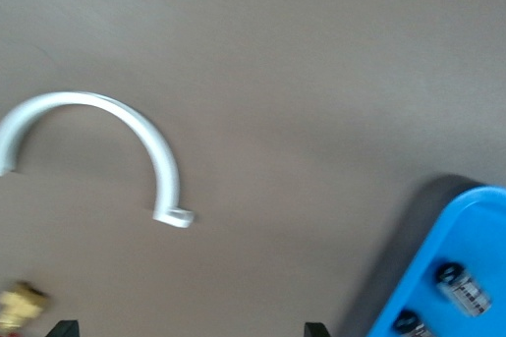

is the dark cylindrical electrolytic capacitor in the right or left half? right
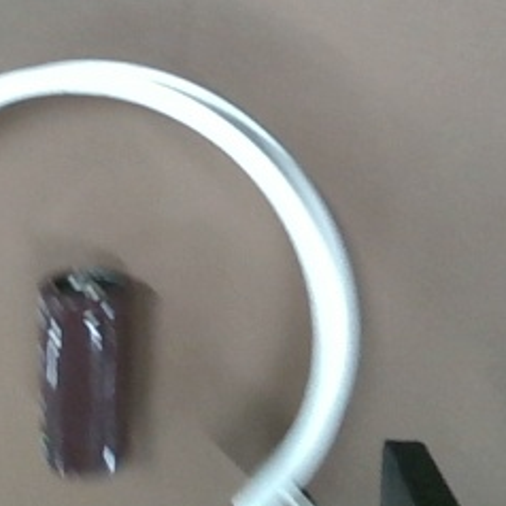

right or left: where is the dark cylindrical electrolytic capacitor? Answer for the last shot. left
